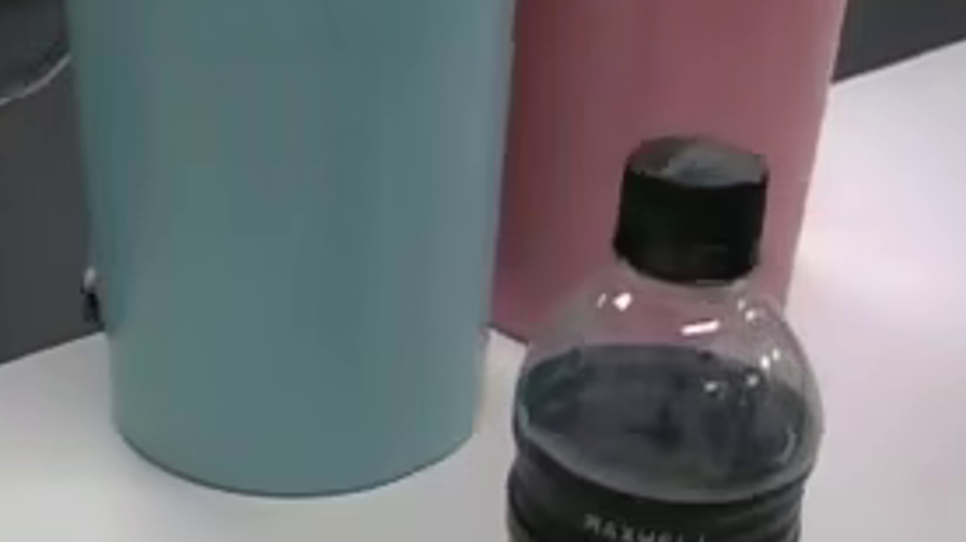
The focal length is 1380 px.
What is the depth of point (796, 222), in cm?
58.0
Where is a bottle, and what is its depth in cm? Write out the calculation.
Location: (652, 529)
Opposite edges: (508, 476), (800, 535)
Span in the image = sqrt((800 - 508)^2 + (535 - 476)^2) = 298 px
Physical span ≈ 6.7 cm
Depth = focal length * physical span / span in the image = 1380 * 6.7 / 298 = 31.0 cm
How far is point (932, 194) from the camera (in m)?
0.728
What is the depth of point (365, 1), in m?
0.409
